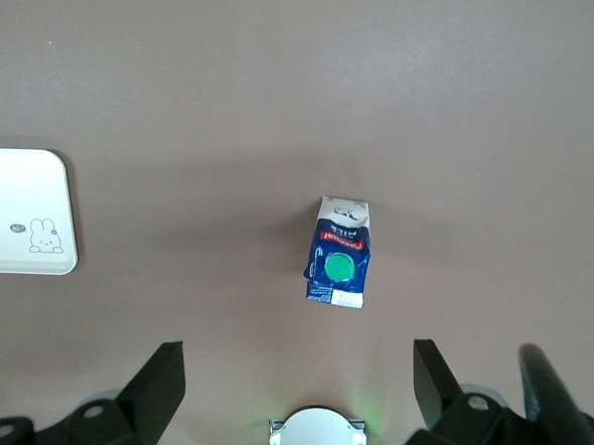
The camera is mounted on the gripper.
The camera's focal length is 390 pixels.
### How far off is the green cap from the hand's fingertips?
About 293 millimetres straight-line.

